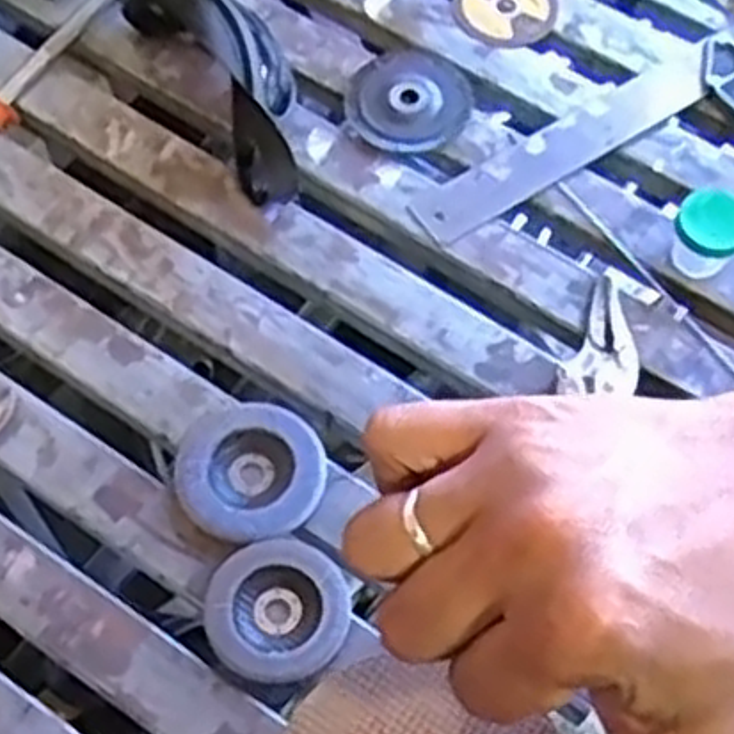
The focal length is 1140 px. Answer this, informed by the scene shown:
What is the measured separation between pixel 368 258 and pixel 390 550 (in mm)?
522

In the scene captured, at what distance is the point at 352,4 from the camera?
0.933 meters

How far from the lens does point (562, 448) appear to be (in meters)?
0.305

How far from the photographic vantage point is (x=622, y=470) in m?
0.300

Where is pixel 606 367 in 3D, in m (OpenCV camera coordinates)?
(0.162, 0.001, 0.767)

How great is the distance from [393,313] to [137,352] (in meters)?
0.178

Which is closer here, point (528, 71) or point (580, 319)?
point (580, 319)

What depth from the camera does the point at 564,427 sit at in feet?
1.027

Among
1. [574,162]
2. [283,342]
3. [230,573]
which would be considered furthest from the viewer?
[574,162]

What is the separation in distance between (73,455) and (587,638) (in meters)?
0.530

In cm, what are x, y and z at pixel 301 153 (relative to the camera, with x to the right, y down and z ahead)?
(-4.9, -15.7, 85.6)

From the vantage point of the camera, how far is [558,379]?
2.503ft

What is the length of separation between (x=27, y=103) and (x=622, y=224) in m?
0.453

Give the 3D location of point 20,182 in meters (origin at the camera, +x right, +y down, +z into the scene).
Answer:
(-0.253, -0.134, 0.842)

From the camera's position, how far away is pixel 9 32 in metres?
0.913

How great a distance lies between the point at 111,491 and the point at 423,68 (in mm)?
410

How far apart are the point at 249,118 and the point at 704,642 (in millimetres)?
603

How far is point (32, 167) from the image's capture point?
0.850 meters

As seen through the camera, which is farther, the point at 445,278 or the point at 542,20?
the point at 542,20

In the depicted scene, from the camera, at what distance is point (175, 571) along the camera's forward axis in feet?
2.297

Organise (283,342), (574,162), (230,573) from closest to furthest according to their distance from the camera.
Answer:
(230,573)
(283,342)
(574,162)

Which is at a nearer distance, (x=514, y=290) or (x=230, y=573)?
(x=230, y=573)

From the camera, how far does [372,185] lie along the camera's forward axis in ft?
2.786
